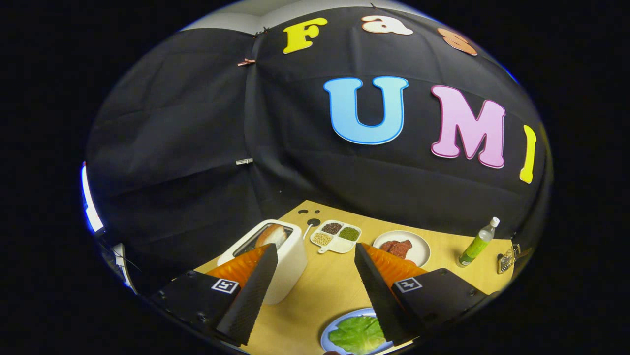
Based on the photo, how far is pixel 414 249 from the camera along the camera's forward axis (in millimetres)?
432

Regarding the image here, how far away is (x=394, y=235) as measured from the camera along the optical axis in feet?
1.632

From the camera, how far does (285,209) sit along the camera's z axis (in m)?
0.969

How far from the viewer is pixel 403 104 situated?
0.444 meters

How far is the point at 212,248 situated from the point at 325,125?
94.9cm

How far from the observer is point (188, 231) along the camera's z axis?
0.587 metres

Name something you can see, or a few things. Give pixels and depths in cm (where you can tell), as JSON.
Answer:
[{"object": "white cap", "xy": [495, 222]}, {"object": "round light-blue plate", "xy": [325, 339]}, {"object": "crinkled green lettuce leaf", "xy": [358, 334]}, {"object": "pale wooden tabletop", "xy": [325, 286], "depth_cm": 33.5}, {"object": "white box-shaped toaster", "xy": [288, 256], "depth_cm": 28.9}]

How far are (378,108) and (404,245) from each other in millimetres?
550

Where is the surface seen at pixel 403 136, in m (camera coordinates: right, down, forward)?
(0.301, -0.193, 0.496)

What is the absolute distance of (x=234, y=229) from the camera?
83.4cm

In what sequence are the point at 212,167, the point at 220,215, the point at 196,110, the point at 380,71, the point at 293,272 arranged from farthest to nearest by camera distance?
the point at 220,215, the point at 212,167, the point at 196,110, the point at 380,71, the point at 293,272

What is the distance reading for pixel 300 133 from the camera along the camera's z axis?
715 mm

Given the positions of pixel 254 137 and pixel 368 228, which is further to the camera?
pixel 254 137

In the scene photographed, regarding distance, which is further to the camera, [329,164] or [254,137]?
[254,137]

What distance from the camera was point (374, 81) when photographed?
0.452 meters

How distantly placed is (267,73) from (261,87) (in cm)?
10.0

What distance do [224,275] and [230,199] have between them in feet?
2.728

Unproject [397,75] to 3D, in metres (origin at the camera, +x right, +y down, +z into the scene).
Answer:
(0.284, -0.449, 0.396)
